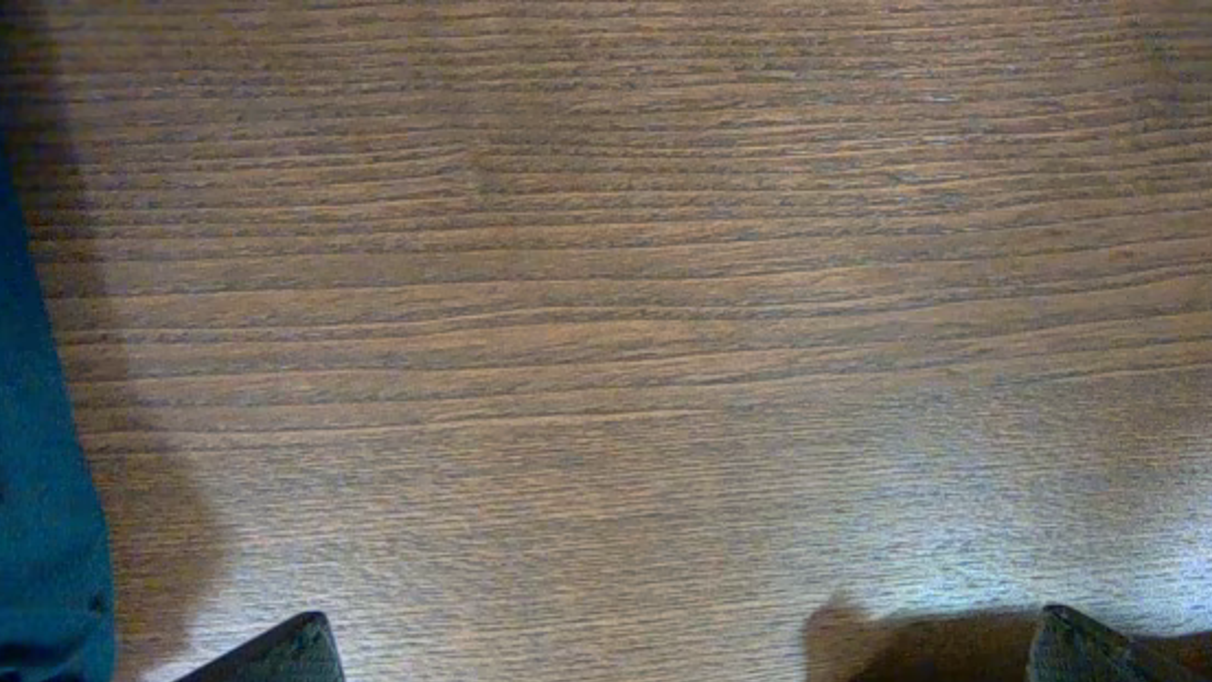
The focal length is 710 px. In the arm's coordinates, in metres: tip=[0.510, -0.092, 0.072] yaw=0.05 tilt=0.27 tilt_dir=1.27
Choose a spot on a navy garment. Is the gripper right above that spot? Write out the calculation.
Navy garment: at (47, 538)
Spot straight below the gripper: (656, 467)
Error right in the image ≈ -0.128 m
Error up in the image ≈ -0.009 m
Image right, in the arm's axes = (cos(yaw), sin(yaw)) = (cos(0.05), sin(0.05)) = (0.999, 0.050)
Image up, in the arm's axes = (-sin(yaw), cos(yaw)) = (-0.050, 0.999)
Move = error right · image right + error up · image up = -0.128 · (0.999, 0.050) + (-0.009) · (-0.050, 0.999) = (-0.127, -0.015) m
Target = tip + move = (0.510, -0.092) + (-0.127, -0.015) = (0.383, -0.107) m
Length of the move = √((-0.127)² + (-0.015)²) = 0.128 m
Lined up (within 0.02 m)? 0.128 ≥ 0.02, so no
